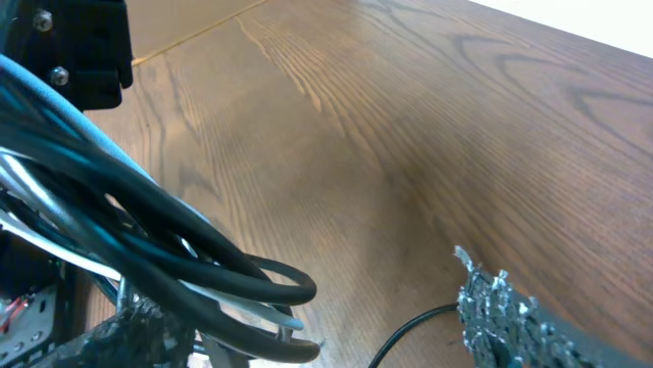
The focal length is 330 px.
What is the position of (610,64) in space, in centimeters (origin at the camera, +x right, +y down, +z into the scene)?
(35.3, -14.4, 40.2)

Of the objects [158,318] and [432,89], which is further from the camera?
[432,89]

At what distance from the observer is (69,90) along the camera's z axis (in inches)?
5.36

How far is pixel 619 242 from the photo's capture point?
0.276m

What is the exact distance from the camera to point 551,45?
0.454 meters

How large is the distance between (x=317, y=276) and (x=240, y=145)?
252 mm

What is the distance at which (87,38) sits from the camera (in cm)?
13.9

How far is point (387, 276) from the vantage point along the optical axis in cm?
31.1

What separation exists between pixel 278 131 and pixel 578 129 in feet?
1.217

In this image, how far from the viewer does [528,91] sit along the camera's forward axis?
1.352 ft

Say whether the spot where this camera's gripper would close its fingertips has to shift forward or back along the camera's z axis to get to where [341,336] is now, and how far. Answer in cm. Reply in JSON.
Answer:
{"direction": "forward", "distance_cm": 19.3}

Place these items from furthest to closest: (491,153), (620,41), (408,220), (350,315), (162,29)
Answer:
(162,29) → (620,41) → (491,153) → (408,220) → (350,315)

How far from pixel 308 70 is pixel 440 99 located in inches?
9.59

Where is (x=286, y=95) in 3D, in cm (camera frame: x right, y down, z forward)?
(-6.1, -14.3, 54.7)

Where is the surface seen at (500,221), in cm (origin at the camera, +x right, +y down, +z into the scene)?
(16.9, 3.7, 31.5)

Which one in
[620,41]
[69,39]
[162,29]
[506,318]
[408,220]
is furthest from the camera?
[162,29]

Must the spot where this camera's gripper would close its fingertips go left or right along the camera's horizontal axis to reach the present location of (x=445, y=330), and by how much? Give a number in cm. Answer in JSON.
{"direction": "right", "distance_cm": 10.0}

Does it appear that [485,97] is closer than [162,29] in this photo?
Yes

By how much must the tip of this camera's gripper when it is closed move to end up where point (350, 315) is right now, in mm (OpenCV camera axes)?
(25, 85, 203)

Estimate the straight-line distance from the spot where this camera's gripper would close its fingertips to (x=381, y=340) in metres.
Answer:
0.213

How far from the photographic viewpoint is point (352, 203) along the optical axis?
1.228 ft

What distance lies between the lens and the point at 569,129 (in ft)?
1.179

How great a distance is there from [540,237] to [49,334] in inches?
19.30

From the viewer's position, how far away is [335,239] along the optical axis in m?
0.351

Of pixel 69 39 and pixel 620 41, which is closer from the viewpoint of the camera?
pixel 69 39

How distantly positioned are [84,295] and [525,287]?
0.475m

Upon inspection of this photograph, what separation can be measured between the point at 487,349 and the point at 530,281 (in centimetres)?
24.7
